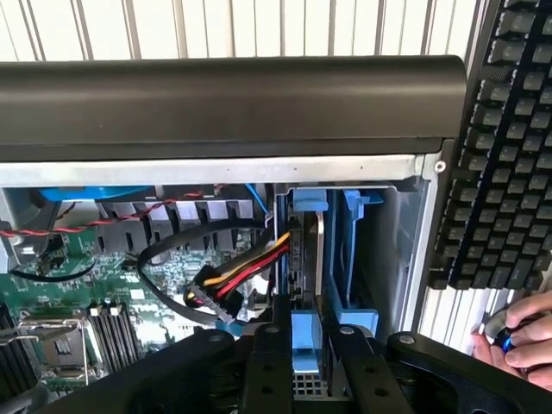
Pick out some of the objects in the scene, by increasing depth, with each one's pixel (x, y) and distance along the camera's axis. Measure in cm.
black flat cable: [185, 237]; 20.2 cm
black flat cable: [28, 276]; 31.7 cm
black computer keyboard: [495, 233]; 31.9 cm
green motherboard: [113, 279]; 34.7 cm
black RAM module: [119, 346]; 38.1 cm

